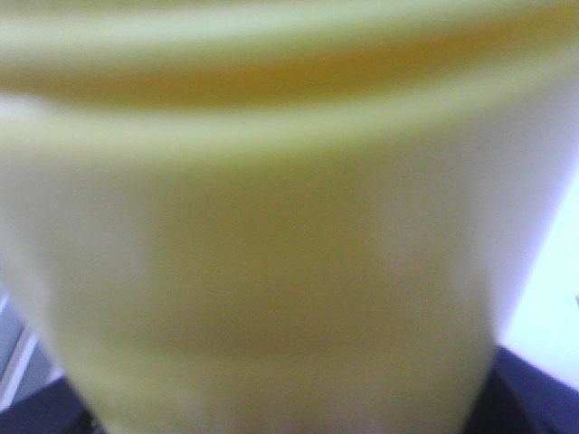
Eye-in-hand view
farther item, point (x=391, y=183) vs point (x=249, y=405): Point (x=391, y=183)
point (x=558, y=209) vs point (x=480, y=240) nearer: Point (x=480, y=240)
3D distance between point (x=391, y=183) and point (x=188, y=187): 8.7cm
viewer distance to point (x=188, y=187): 19.6cm
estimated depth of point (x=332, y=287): 12.0cm
